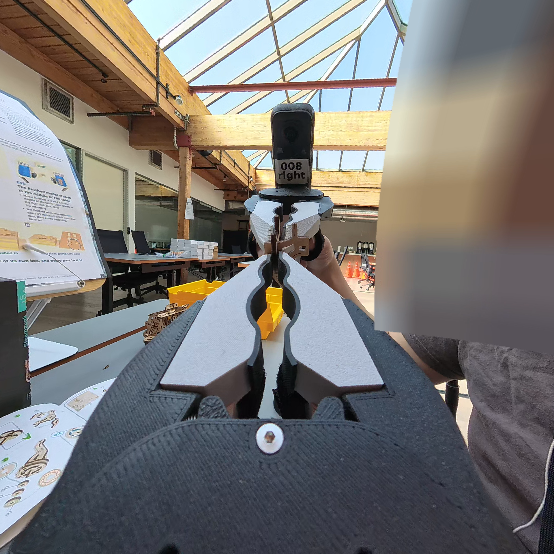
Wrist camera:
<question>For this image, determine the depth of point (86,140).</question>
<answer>approximately 4.03 m</answer>
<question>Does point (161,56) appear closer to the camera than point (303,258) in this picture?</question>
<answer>no</answer>
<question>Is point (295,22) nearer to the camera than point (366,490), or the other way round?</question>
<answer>point (366,490)</answer>
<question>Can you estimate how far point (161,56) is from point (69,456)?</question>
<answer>approximately 5.45 m</answer>
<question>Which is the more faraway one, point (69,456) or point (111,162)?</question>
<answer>point (111,162)</answer>
